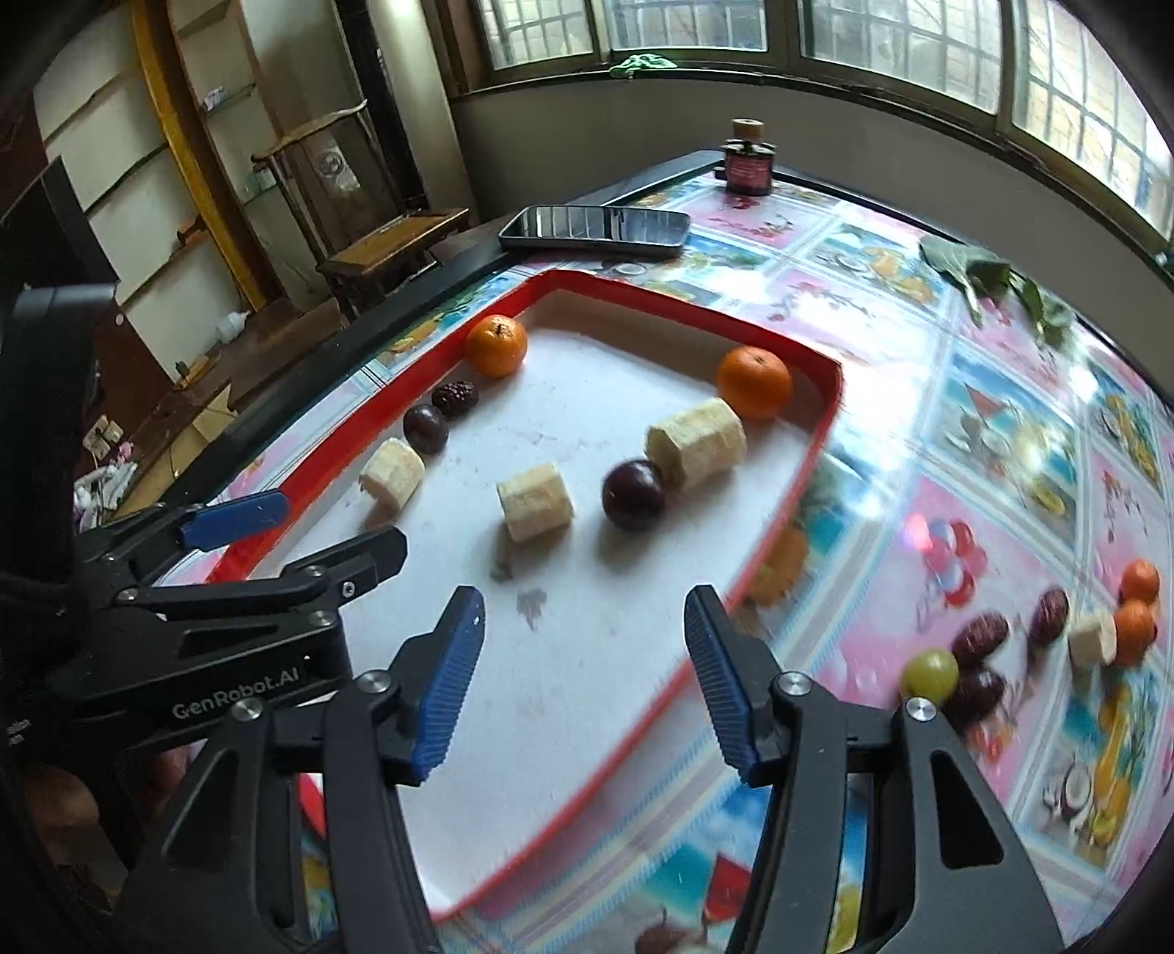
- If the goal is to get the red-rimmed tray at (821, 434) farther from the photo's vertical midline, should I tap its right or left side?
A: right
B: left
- B
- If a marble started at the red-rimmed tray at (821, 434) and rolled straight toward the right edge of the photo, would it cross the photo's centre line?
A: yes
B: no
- B
